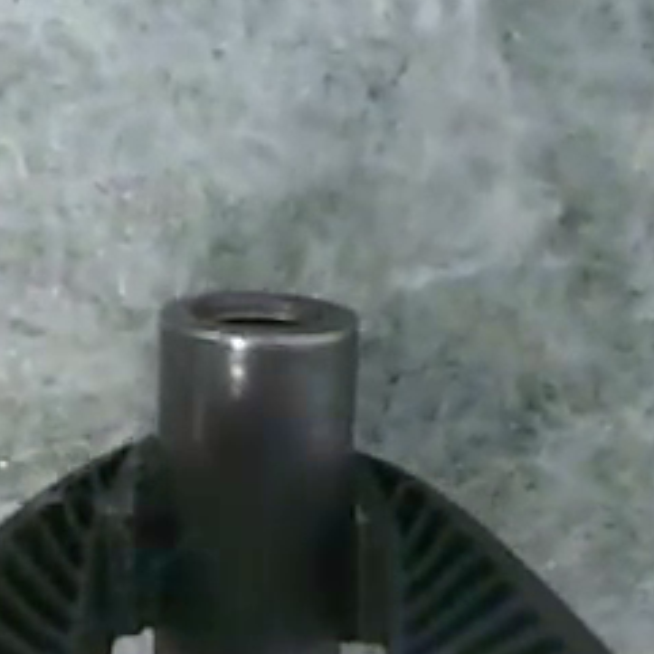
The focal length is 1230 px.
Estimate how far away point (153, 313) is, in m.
0.135
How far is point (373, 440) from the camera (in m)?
0.137
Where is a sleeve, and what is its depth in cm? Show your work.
Location: (256, 383)
Edges: (161, 495), (354, 495)
Span in the image = 354 - 161 = 193 px
Physical span ≈ 1.9 cm
Depth = focal length · physical span / span in the image = 1230 · 1.9 / 193 = 12.1 cm
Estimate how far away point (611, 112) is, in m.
0.135
